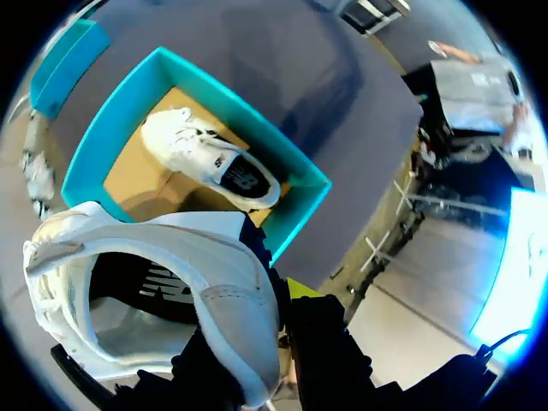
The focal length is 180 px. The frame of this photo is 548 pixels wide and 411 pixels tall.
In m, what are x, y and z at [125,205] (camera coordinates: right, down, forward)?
(-0.319, -0.008, 0.298)

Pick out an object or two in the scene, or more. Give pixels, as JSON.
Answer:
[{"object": "white shoe", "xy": [163, 258]}]

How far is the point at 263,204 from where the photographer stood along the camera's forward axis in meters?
0.251

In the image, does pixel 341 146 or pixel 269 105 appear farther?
pixel 341 146

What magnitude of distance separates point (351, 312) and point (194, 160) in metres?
1.937

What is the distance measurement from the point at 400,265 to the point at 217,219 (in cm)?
167.2

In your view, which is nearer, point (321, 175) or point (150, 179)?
point (321, 175)

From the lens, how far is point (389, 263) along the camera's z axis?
140.5 cm

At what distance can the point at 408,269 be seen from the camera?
1159 mm

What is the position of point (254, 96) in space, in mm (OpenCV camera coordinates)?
(-39, -249, 341)

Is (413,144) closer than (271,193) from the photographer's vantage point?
No

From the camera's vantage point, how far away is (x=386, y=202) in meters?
1.429

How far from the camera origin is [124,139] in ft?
0.873

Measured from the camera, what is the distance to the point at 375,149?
43.4 cm

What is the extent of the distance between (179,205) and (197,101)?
221 millimetres

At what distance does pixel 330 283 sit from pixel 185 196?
1.432 meters

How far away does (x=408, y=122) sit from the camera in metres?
0.461

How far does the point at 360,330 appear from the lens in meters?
1.246
